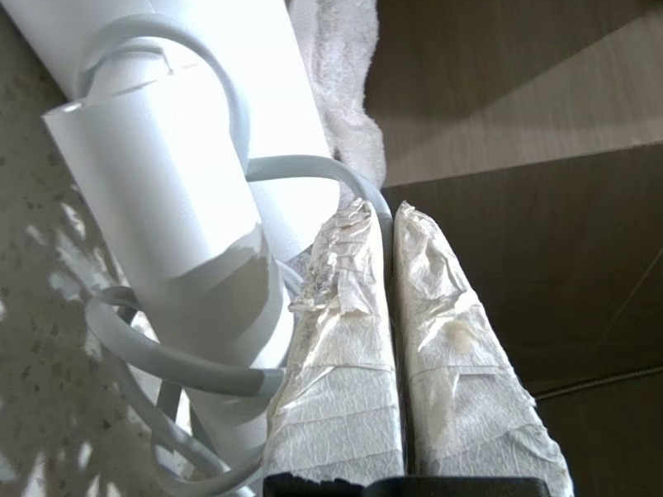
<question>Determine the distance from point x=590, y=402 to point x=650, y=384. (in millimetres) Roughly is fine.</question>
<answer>116</answer>
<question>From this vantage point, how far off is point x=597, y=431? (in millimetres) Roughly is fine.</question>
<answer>1025</answer>
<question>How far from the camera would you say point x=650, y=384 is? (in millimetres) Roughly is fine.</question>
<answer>1015</answer>
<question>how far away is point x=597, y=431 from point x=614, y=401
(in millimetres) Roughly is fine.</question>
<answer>68</answer>
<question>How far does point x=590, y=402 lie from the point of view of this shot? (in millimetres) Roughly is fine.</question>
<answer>1042</answer>
